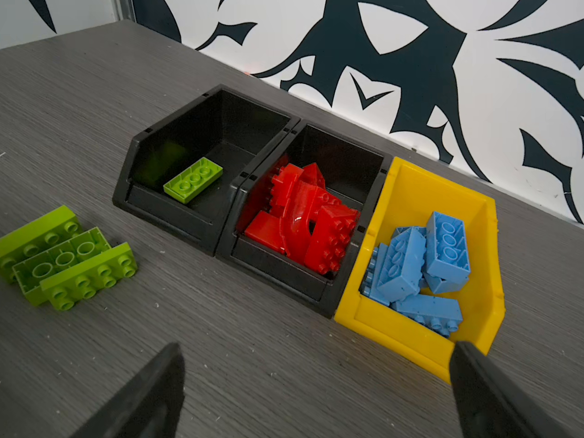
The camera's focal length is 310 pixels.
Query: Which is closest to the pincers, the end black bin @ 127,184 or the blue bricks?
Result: blue bricks
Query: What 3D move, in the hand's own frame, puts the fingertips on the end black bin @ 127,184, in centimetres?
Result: 20.0 left / 5.4 down / 20.9 forward
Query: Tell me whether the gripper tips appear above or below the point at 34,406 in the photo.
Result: Above.
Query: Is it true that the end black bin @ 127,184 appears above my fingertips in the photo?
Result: Yes.
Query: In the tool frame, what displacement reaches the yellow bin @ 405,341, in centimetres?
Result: 6.3 right / 13.6 down / 10.9 forward
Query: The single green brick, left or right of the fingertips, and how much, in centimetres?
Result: 16.2 left
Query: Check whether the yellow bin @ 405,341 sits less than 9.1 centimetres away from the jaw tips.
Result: No.
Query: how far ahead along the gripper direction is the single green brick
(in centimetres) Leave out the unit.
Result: 26.7
